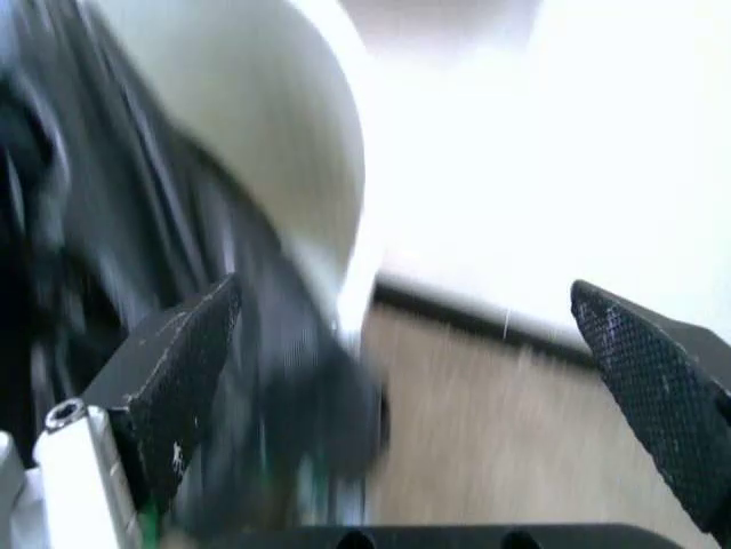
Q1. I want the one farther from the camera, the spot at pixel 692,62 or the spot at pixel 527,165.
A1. The spot at pixel 527,165.

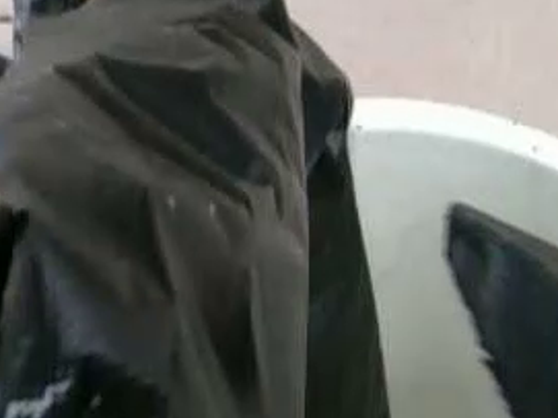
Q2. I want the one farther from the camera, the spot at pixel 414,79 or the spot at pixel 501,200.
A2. The spot at pixel 414,79.

